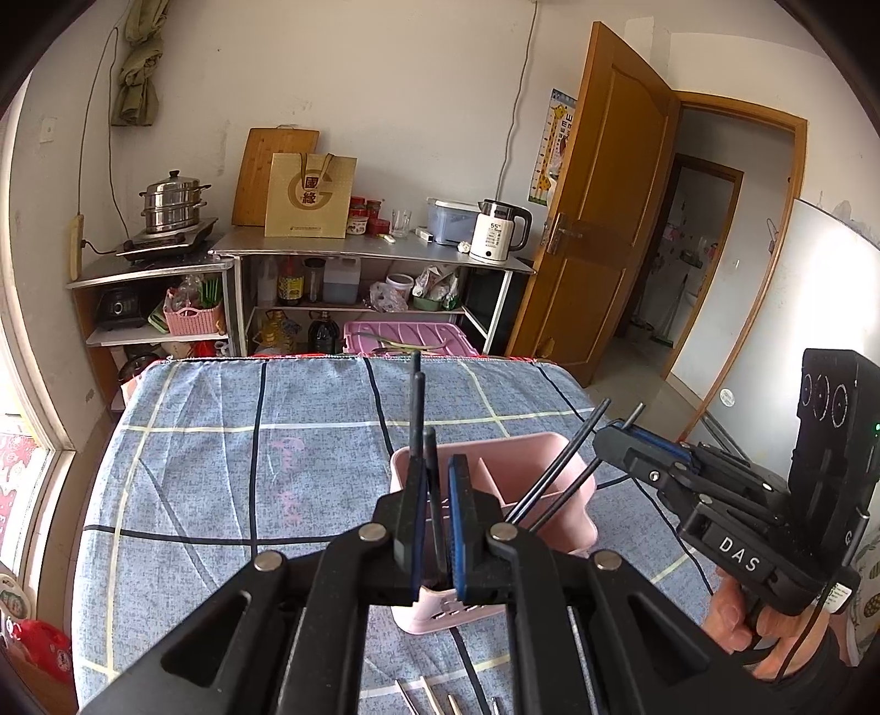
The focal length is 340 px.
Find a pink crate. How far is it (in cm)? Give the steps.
Pixel: (447, 339)
Edge pixels: (344, 336), (467, 339)
Apparent size = sqrt((467 - 344)**2 + (339 - 336)**2) = 123 px
True size ~ 53.4 cm
Depth = focal length * true size / apparent size = 340 * 53.4 / 123 = 147.6 cm
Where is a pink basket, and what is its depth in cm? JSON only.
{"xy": [187, 321], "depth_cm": 91.5}
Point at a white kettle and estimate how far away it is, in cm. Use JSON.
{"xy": [493, 234], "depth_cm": 114.1}
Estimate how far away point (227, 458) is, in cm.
32.3
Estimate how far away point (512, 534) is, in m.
0.076
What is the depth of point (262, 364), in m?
0.463
